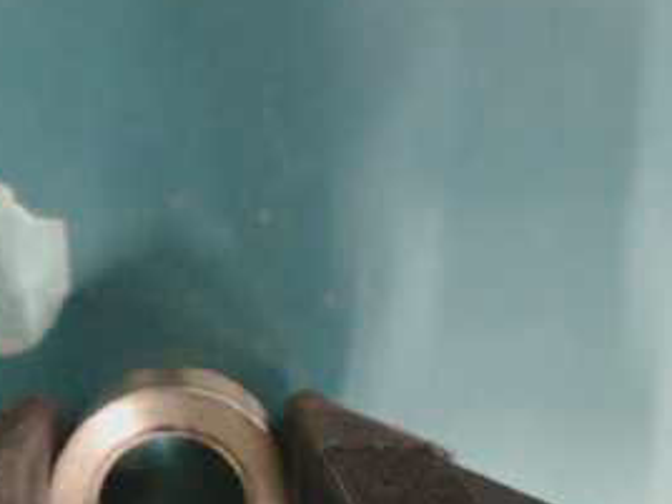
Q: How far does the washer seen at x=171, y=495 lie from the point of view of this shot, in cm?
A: 17.7
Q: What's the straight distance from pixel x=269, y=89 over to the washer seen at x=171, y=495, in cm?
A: 4.7
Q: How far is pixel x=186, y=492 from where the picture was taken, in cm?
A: 17.7
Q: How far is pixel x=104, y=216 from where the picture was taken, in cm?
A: 18.1
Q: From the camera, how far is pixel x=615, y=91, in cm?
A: 18.5
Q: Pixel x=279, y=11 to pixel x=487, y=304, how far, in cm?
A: 4.1
